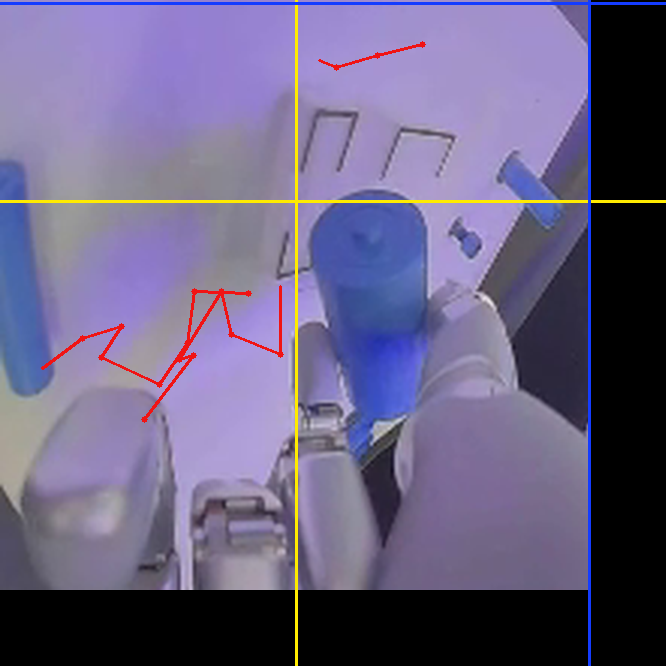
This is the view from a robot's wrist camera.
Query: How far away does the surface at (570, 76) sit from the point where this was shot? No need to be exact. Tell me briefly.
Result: Roughly 235 millimetres.
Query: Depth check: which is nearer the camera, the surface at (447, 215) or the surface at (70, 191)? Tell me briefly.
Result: The surface at (70, 191), it seems.
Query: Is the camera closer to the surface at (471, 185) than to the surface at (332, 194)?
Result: No.
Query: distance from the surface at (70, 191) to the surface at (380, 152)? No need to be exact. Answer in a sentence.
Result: They're about 114 millimetres apart.
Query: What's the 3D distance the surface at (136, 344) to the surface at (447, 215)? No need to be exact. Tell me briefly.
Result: Close to 180 millimetres.
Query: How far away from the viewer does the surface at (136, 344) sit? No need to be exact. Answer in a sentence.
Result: That's 149 millimetres.
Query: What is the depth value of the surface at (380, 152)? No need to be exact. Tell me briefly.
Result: Roughly 166 millimetres.
